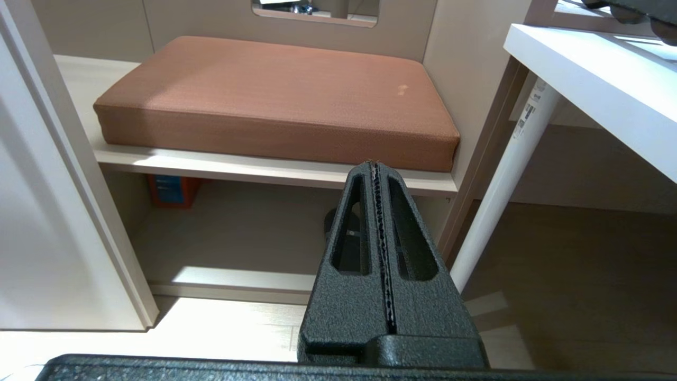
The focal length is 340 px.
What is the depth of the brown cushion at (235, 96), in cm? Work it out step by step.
Actual span ≈ 65.1 cm
Endpoints: (111, 86), (449, 115)
Span in pixels = √((449 - 111)² + (115 - 86)²) = 339 px
Depth = focal length · actual span / span in pixels = 340 · 65.1 / 339 = 65.3 cm
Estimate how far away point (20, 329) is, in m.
0.773
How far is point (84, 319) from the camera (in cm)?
75.5
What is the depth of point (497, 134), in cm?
55.3
